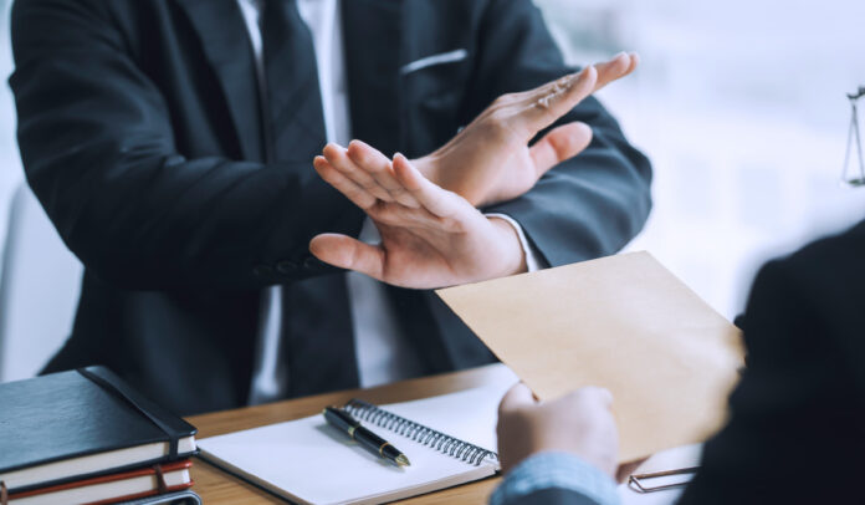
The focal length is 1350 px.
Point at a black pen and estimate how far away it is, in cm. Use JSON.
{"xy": [364, 435], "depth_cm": 111.2}
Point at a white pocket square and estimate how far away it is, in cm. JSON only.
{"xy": [435, 60], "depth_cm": 156.2}
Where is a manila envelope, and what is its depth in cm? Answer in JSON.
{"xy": [614, 345], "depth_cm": 92.9}
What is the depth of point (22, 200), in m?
1.59
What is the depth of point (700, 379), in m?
0.90
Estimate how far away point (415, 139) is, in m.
1.54
